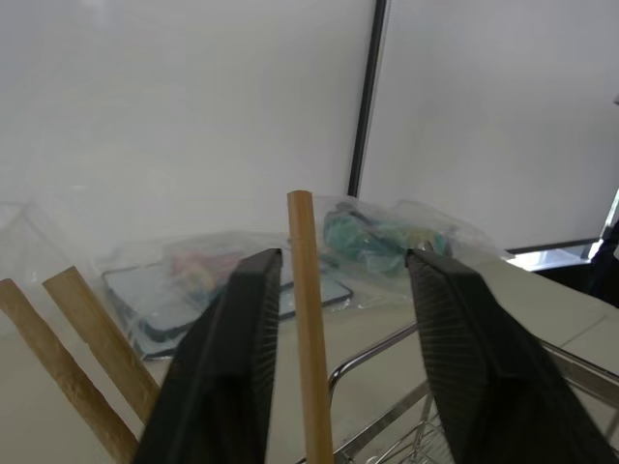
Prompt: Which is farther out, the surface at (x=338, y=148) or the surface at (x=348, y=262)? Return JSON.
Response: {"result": "surface at (x=338, y=148)"}

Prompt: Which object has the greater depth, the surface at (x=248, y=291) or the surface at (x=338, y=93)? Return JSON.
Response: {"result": "surface at (x=338, y=93)"}

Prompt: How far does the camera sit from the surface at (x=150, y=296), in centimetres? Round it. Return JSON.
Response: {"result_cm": 46}

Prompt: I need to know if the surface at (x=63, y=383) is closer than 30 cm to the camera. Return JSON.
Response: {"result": true}

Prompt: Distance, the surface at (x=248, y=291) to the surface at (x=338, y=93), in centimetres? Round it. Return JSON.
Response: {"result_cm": 86}

